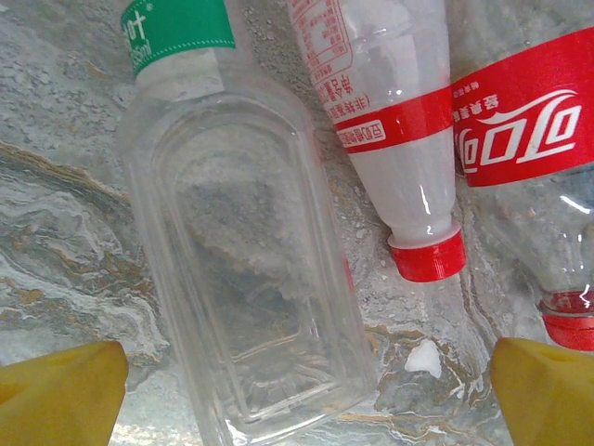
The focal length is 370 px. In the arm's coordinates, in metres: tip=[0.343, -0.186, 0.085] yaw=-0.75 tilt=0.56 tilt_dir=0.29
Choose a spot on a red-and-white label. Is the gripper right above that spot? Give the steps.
Red-and-white label: pixel (366, 127)
Going straight down, the gripper lands at: (259, 309)
Error right in the image ≈ 0.032 m
Error up in the image ≈ 0.071 m
Image right, in the arm's axes = (cos(yaw), sin(yaw)) = (cos(-0.75), sin(-0.75)) = (0.732, -0.682)
Image up, in the arm's axes = (-sin(yaw), cos(yaw)) = (0.682, 0.732)
Move = error right × image right + error up × image up = 0.032 × (0.732, -0.682) + 0.071 × (0.682, 0.732) = (0.072, 0.030) m
Goal = tip + move = (0.343, -0.186) + (0.072, 0.030) = (0.415, -0.156) m
Distance to move = √(0.072² + 0.030²) = 0.078 m
Lined up (within 0.02 m)? 0.078 ≥ 0.02, so no
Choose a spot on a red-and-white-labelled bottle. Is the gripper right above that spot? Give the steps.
Red-and-white-labelled bottle: pixel (376, 55)
Going straight down, the gripper lands at: (259, 309)
Error right in the image ≈ 0.029 m
Error up in the image ≈ 0.092 m
Image right, in the arm's axes = (cos(yaw), sin(yaw)) = (cos(-0.75), sin(-0.75)) = (0.732, -0.682)
Image up, in the arm's axes = (-sin(yaw), cos(yaw)) = (0.682, 0.732)
Move = error right × image right + error up × image up = 0.029 × (0.732, -0.682) + 0.092 × (0.682, 0.732) = (0.084, 0.048) m
Goal = tip + move = (0.343, -0.186) + (0.084, 0.048) = (0.427, -0.138) m
Distance to move = √(0.084² + 0.048²) = 0.097 m
Lined up (within 0.02 m)? 0.097 ≥ 0.02, so no
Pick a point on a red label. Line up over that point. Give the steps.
Red label: pixel (524, 109)
Going straight down, the gripper lands at: (259, 309)
Error right in the image ≈ 0.088 m
Error up in the image ≈ 0.078 m
Image right, in the arm's axes = (cos(yaw), sin(yaw)) = (cos(-0.75), sin(-0.75)) = (0.732, -0.682)
Image up, in the arm's axes = (-sin(yaw), cos(yaw)) = (0.682, 0.732)
Move = error right × image right + error up × image up = 0.088 × (0.732, -0.682) + 0.078 × (0.682, 0.732) = (0.118, -0.003) m
Goal = tip + move = (0.343, -0.186) + (0.118, -0.003) = (0.461, -0.189) m
Distance to move = √(0.118² + (-0.003)²) = 0.118 m
Already lined up (within 0.02 m)? 0.118 ≥ 0.02, so no
